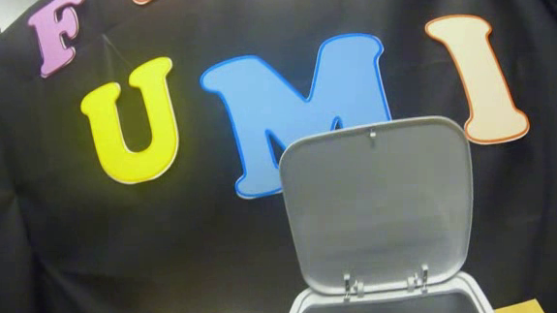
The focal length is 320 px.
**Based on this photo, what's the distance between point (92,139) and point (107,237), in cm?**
Roughly 27.0cm

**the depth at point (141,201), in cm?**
Roughly 60.7cm

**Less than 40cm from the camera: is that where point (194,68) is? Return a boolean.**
False

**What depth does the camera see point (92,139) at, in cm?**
Roughly 62.2cm

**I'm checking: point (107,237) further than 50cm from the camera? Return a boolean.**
True

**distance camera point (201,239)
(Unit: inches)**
Roughly 23.1in

